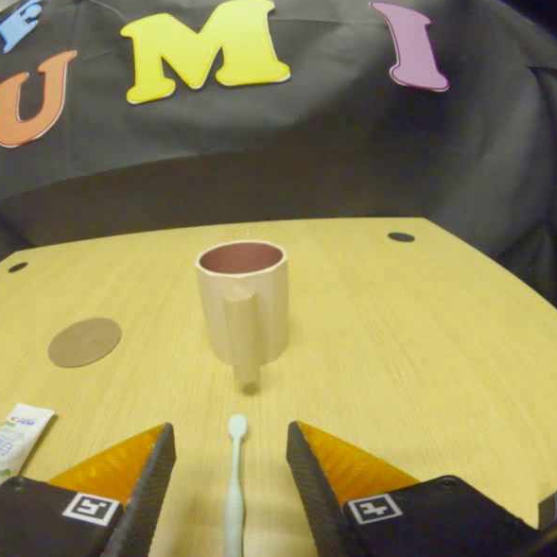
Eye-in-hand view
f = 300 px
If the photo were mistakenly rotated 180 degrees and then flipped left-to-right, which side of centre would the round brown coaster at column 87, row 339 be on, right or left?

left

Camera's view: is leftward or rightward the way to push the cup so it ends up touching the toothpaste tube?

leftward

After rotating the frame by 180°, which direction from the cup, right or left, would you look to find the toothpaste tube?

right

